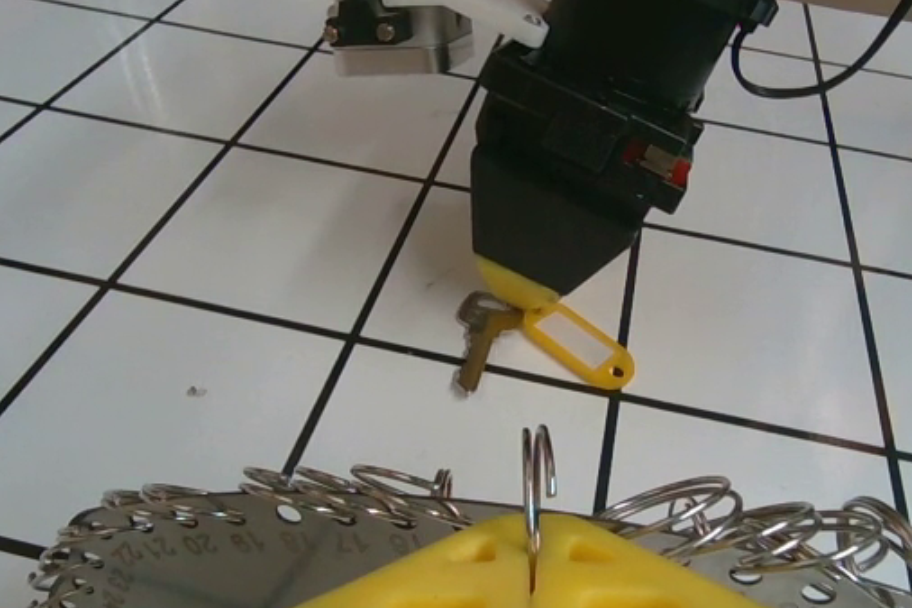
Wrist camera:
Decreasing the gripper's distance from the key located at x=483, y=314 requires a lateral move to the left.
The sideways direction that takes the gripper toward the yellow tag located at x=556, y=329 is right.
